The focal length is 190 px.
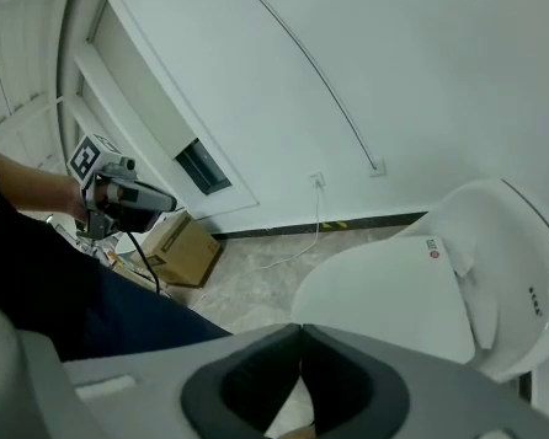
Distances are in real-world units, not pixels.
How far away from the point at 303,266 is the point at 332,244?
25.4cm

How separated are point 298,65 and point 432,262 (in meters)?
0.918

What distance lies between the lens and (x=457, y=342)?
0.205 meters

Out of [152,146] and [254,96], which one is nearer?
[254,96]

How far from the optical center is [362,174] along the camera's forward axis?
932 mm

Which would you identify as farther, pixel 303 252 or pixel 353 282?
pixel 303 252

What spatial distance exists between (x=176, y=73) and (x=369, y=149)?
48.60 inches

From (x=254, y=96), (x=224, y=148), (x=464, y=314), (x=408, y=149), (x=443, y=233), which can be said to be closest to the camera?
(x=464, y=314)

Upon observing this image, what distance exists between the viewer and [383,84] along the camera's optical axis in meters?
0.600

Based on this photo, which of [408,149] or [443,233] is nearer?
[443,233]

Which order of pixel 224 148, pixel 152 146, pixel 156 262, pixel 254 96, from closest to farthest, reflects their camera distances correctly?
1. pixel 254 96
2. pixel 224 148
3. pixel 156 262
4. pixel 152 146

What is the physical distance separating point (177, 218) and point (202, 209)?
35.7 centimetres

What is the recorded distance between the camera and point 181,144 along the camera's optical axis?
1657mm

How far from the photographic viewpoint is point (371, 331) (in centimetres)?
33.1

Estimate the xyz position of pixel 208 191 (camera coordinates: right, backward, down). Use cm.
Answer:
(-78.1, -217.0, -33.6)

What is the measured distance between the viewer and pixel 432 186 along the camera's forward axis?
0.774 meters

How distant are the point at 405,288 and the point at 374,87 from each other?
2.582 ft

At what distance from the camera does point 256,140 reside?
108.8 centimetres

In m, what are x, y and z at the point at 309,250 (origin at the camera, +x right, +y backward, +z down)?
(0.248, -1.293, 0.220)

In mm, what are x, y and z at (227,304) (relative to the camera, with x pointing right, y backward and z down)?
(-368, -1318, 634)

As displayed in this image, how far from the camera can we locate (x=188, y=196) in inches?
79.91

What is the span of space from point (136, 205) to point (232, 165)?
1122 mm

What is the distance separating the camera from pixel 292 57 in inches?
26.94
